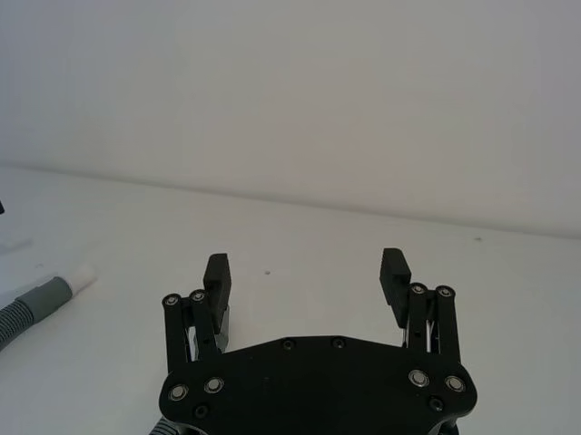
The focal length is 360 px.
Give the depth of pixel (x=502, y=288) relative to the camera. Tell me briefly. Answer: 36.2 cm, roughly.
Please report the distance between the lens and pixel (x=158, y=162). Tell me briefly. Answer: 54.9 cm from the camera.
Given 10 cm, is pixel (x=9, y=328) nearer the camera than that? (Y/N) Answer: N
What is the Euclidean distance between pixel (x=561, y=343) and pixel (x=9, y=328)? Tell me briefly. Answer: Around 46.1 cm.
What distance is pixel (x=336, y=157) from the camera at? Answer in a sentence. Answer: The depth is 46.6 cm.
